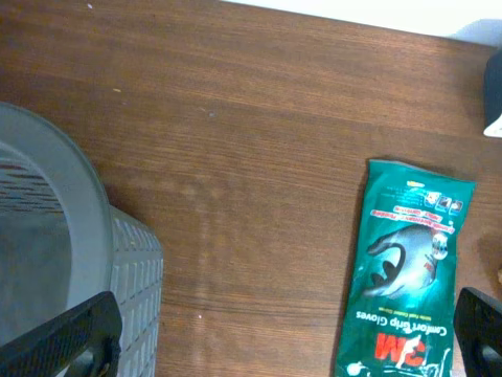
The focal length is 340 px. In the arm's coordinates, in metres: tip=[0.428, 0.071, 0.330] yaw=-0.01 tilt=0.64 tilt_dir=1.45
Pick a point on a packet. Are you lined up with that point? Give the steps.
Packet: pixel (396, 338)
Spot straight below the gripper: (266, 264)
Gap right in the picture: about 0.158 m
Gap up in the picture: about -0.086 m
Picture right, in the arm's axes = (cos(yaw), sin(yaw)) = (cos(-0.01), sin(-0.01)) = (1.000, -0.010)
Picture up, in the arm's axes = (-sin(yaw), cos(yaw)) = (0.010, 1.000)
Move = gap right * picture right + gap up * picture up = 0.158 * (1.000, -0.010) + (-0.086) * (0.010, 1.000) = (0.157, -0.088) m
New position = tip + move = (0.428, 0.071) + (0.157, -0.088) = (0.585, -0.017) m
Length of the move = sqrt(0.157^2 + (-0.088)^2) = 0.180 m
Lined up (within 0.02 m)? 0.180 >= 0.02, so no
